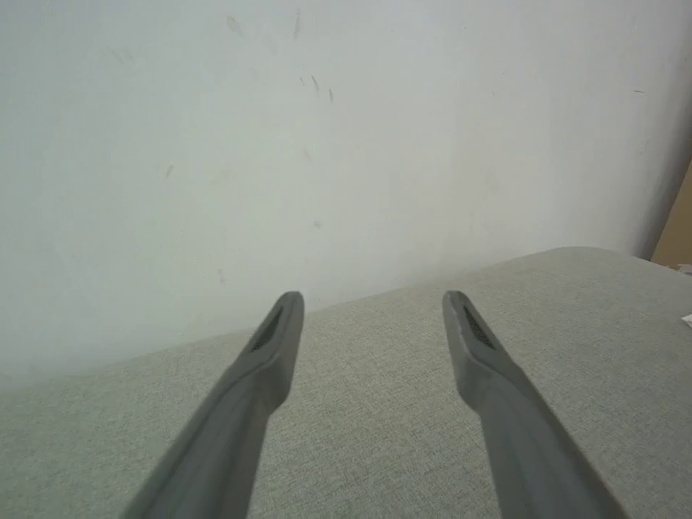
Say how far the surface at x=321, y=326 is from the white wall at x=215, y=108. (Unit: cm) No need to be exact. Just about 25 cm.
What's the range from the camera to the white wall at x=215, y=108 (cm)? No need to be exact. 38 cm.
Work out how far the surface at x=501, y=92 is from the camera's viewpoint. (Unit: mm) About 499 mm from the camera.
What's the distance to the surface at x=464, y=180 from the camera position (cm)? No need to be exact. Looks like 53 cm.
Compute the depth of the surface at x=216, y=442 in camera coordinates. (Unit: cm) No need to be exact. The depth is 6 cm.
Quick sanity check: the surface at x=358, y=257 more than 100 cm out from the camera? no
